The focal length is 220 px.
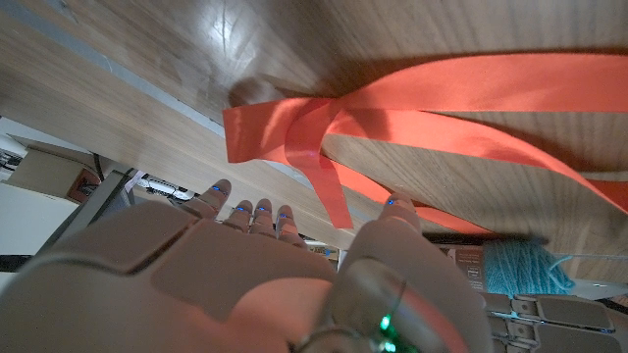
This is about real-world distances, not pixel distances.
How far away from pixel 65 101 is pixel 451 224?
48.5cm

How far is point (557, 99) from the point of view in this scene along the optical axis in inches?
4.73

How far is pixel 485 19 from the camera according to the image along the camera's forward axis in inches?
3.81

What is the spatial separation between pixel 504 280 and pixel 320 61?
0.36 meters

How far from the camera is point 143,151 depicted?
30.0 cm

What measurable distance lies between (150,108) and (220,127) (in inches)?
2.56

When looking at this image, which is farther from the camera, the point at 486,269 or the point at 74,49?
the point at 486,269

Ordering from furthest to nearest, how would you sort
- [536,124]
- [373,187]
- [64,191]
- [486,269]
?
[64,191] > [486,269] > [373,187] > [536,124]

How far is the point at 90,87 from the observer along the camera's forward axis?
195 millimetres

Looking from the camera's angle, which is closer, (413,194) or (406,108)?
(406,108)

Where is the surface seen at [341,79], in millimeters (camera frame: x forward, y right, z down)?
(139, 21, -60)

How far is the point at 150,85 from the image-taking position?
0.583 ft

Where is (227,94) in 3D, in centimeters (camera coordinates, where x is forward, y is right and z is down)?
(17.0, -6.5, -6.3)

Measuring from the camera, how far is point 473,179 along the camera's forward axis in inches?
8.35

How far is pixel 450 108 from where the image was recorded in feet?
0.46

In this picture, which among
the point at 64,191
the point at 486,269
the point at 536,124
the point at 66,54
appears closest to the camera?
the point at 536,124

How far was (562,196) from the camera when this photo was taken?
20.7 centimetres

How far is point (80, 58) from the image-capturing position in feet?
0.54

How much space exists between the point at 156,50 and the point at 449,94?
0.623 feet

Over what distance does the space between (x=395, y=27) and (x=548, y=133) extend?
0.423 feet

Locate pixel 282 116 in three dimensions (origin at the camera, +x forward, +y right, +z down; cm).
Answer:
(16.4, -2.1, -4.6)

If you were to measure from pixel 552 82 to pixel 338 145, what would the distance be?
13.6 centimetres

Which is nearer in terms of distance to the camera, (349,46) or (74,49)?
(349,46)
